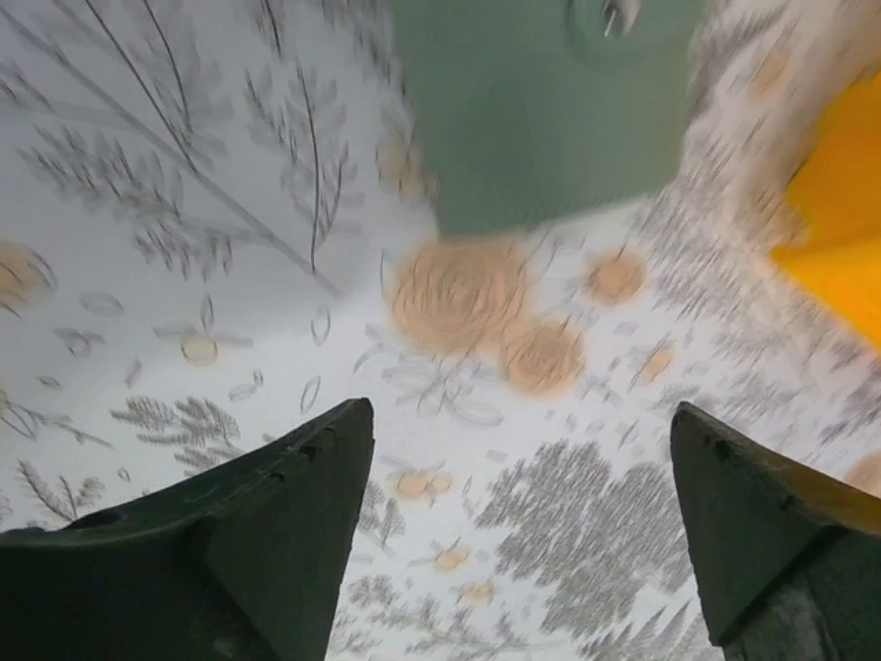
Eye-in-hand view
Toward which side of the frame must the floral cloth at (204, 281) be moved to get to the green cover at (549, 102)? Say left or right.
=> right
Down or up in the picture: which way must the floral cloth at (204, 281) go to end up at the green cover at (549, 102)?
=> up
